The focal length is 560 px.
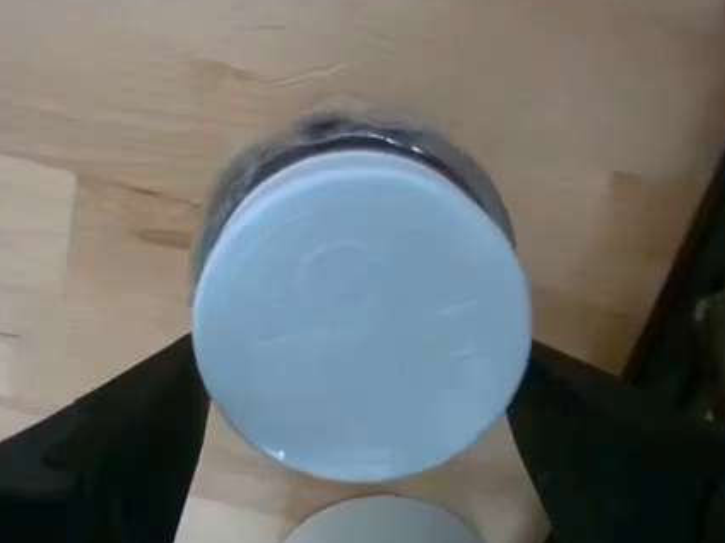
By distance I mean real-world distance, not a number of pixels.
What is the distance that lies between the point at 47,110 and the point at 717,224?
0.221 m

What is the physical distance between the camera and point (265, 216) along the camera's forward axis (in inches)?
2.92

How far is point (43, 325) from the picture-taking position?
0.195m

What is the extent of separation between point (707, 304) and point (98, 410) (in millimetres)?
183

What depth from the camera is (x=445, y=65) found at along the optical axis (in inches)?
7.06

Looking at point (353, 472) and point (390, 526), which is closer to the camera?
point (353, 472)

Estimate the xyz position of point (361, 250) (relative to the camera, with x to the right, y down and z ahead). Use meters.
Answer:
(0.000, -0.003, 0.076)

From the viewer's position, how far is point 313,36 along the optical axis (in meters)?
0.173

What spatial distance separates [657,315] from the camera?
20.7cm

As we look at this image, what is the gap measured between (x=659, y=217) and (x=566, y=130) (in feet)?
0.151

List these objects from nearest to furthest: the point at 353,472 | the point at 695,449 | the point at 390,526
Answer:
the point at 695,449 < the point at 353,472 < the point at 390,526

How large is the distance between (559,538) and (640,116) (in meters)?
0.149

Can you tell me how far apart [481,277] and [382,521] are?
180 millimetres

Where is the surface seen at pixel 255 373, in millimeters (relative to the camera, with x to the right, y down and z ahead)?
(-16, 15, 81)

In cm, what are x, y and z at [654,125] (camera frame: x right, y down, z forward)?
(9.6, -4.8, 19.0)

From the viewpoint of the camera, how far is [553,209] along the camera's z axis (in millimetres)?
197

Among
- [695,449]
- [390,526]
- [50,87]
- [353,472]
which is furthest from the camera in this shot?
[390,526]

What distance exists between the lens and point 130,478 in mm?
62

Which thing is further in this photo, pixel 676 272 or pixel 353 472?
pixel 676 272

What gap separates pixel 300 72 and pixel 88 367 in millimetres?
134

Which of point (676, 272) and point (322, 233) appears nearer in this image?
point (322, 233)

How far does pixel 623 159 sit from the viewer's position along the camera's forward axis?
0.633 ft

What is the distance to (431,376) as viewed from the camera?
0.271ft
